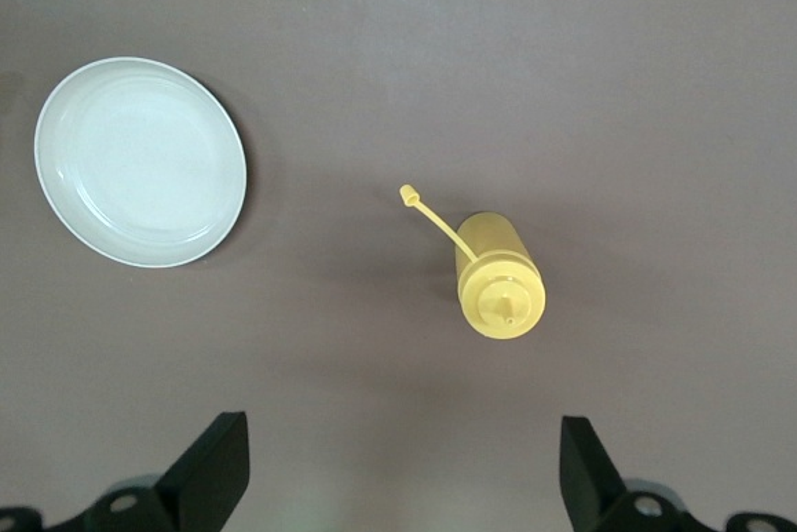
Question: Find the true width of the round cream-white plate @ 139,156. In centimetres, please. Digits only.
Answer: 19.6

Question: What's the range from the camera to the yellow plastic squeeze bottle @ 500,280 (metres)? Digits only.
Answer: 0.377

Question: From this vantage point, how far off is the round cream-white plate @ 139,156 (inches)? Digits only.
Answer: 20.3

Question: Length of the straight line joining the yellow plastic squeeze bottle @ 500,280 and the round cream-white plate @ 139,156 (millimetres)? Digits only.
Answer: 380

